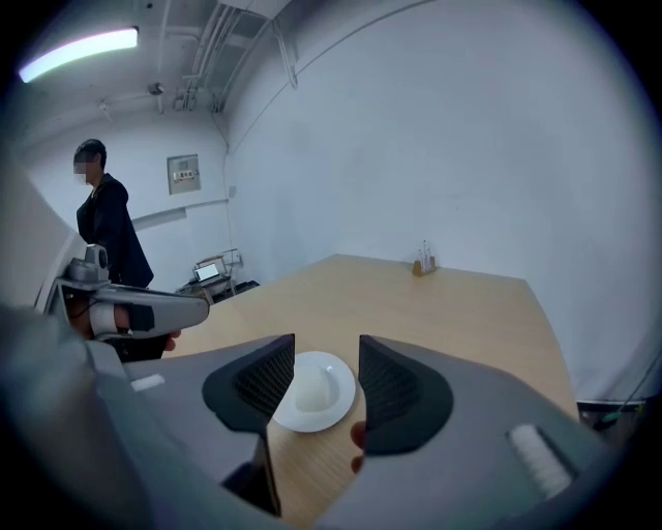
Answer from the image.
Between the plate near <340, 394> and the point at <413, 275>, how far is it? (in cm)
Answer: 50.8
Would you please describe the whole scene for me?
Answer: A gripper is held over a light wooden table in a room with pale walls. A round white dish with something whitish on it sits between the jaws, and a small holder stands near the far edge of the table. In the background on the left, a person in dark clothing is standing beneath a lit ceiling light.
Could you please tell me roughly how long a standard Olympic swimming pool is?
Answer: About 50 metres.
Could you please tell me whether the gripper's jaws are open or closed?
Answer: The gripper's jaws are open.
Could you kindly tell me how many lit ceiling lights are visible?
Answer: There is one lit ceiling light visible.
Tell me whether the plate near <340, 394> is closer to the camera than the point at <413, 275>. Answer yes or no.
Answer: yes
